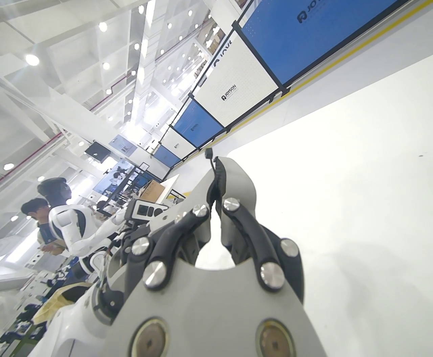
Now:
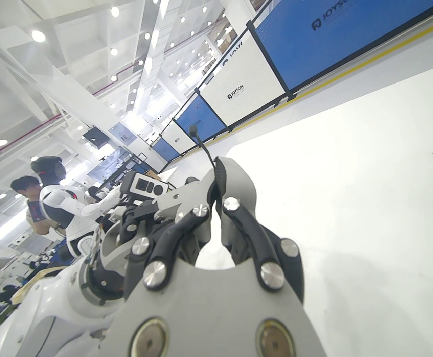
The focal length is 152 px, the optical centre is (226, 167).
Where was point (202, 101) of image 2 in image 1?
[197, 105]
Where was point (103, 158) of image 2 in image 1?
[106, 171]
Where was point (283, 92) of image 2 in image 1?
[276, 87]
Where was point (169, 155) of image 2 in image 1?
[171, 161]
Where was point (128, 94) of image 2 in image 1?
[124, 105]
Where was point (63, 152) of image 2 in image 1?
[67, 170]
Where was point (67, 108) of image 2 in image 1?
[67, 127]
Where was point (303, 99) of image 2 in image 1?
[297, 92]
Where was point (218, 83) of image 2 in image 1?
[211, 85]
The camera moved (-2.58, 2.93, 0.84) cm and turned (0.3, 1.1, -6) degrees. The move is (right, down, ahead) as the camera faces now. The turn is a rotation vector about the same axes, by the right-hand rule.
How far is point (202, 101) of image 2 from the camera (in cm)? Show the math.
In image 1: (197, 105)
Lens distortion: small
Without the rotation = (197, 105) rotated by (-0.3, -1.1, 6) degrees = (201, 103)
Shift in y = 103 - 101 = 2 px, too small to triangulate
Depth ≈ 311.2 cm
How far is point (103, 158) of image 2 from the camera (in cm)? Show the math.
In image 1: (106, 171)
Lens distortion: small
Without the rotation = (106, 171) rotated by (-0.3, -1.1, 6) degrees = (101, 159)
Shift in x = 101 - 103 = -2 px, too small to triangulate
Depth ≈ 394.0 cm
